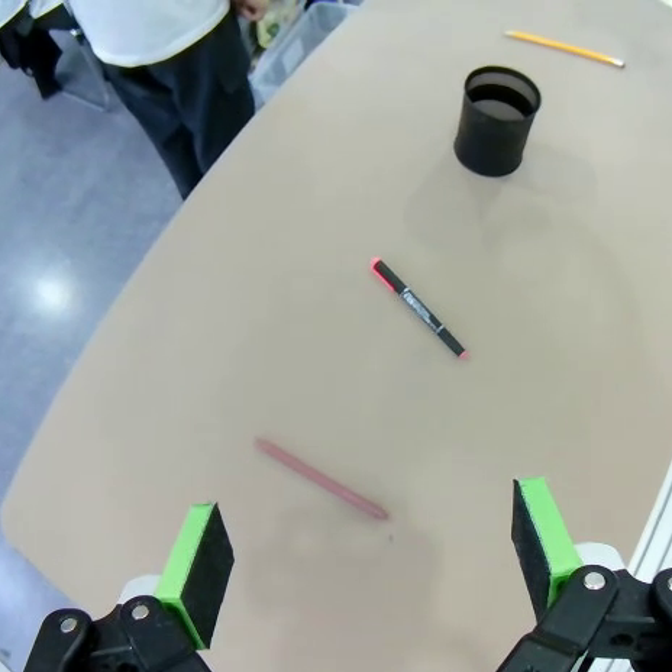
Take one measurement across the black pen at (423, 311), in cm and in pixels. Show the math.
True size: about 13.7 cm
Endpoints: (372, 260), (467, 355)
Apparent size = sqrt((467 - 372)^2 + (355 - 260)^2) = 134 px
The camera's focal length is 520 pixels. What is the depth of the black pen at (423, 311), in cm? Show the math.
Distance = focal length * true size / apparent size = 520 * 13.7 / 134 = 53.2 cm
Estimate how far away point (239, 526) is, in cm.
47.1
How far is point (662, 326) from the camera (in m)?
0.506
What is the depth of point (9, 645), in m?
1.321
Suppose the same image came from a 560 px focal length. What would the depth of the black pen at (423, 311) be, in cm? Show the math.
Distance = focal length * true size / apparent size = 560 * 13.7 / 134 = 57.3 cm
